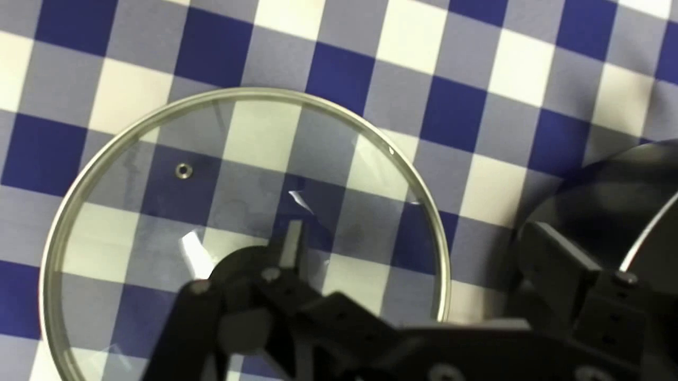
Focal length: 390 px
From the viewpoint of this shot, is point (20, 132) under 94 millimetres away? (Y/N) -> N
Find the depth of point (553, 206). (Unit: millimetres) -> In camera coordinates, point (553, 206) has a depth of 233 millimetres.
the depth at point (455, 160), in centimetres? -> The range from the camera to point (455, 160) is 26.5 centimetres.
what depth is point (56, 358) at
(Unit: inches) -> Measured from the camera, point (56, 358) is 9.2 inches away.
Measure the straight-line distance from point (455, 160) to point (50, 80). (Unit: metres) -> distance from point (455, 160) to point (50, 80) is roughly 0.258 metres
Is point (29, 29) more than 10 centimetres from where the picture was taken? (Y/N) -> Y
